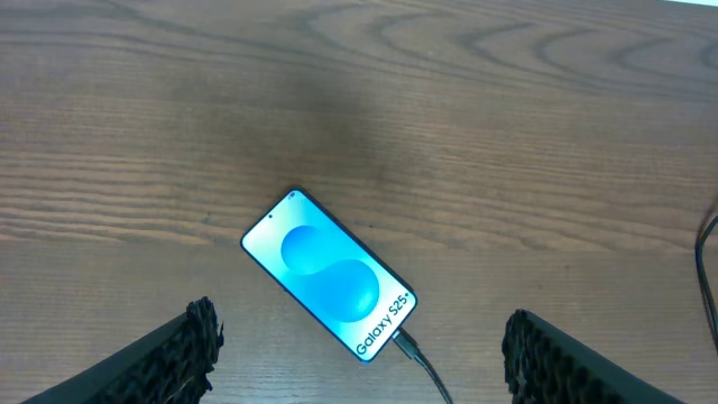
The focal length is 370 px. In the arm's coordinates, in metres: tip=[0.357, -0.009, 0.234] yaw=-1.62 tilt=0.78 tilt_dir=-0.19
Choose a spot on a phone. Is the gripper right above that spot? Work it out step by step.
Phone: at (348, 287)
Spot straight below the gripper: (321, 324)
Offset right in the picture ~ 0.022 m
Offset up in the picture ~ 0.032 m
Picture right, in the arm's axes = (cos(yaw), sin(yaw)) = (cos(-1.62), sin(-1.62)) = (-0.049, -0.999)
Picture up, in the arm's axes = (-sin(yaw), cos(yaw)) = (0.999, -0.049)
Move = offset right * picture right + offset up * picture up = 0.022 * (-0.049, -0.999) + 0.032 * (0.999, -0.049) = (0.031, -0.024) m
New position = tip + move = (0.357, -0.009) + (0.031, -0.024) = (0.388, -0.033) m
Length of the move = sqrt(0.031**2 + (-0.024)**2) = 0.039 m
Lined up (within 0.02 m)? 0.039 >= 0.02, so no
